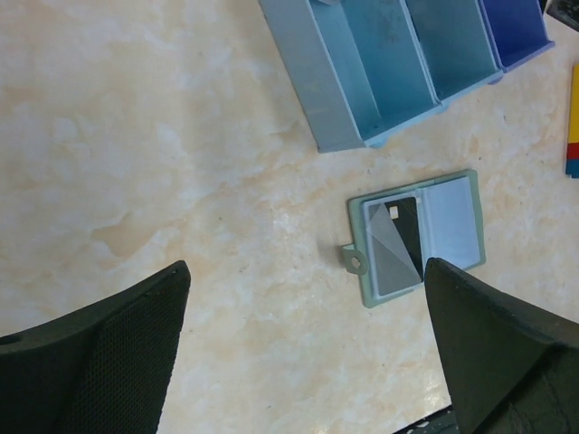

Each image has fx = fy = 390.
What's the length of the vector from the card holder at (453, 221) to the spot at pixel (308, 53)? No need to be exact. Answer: 23cm
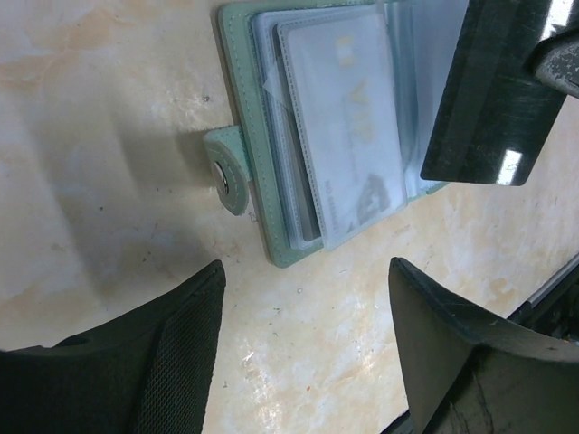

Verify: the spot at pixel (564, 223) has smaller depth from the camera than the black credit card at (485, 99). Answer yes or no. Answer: no
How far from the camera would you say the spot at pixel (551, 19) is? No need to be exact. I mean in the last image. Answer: 14cm
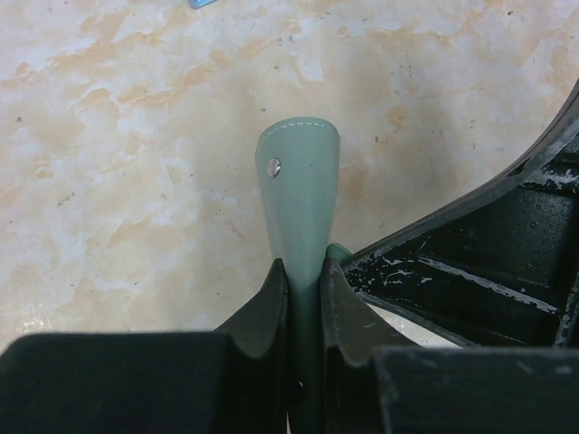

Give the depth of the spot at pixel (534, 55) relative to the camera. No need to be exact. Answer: 24cm
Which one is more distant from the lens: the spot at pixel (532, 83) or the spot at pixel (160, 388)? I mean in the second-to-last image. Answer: the spot at pixel (532, 83)
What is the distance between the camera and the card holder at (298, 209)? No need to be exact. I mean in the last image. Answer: 13cm
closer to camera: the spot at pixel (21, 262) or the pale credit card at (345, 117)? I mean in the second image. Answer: the spot at pixel (21, 262)
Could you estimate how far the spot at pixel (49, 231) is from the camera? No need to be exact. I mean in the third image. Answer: 19cm
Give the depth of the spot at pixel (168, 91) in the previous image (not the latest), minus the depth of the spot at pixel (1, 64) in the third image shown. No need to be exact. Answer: -6cm
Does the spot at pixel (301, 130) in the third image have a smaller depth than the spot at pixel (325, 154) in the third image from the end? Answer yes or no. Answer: yes
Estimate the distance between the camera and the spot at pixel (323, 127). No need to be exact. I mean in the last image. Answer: 14cm
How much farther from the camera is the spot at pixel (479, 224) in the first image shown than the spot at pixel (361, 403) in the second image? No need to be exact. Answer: 18cm
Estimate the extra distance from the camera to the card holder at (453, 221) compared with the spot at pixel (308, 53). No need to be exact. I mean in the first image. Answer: 12cm
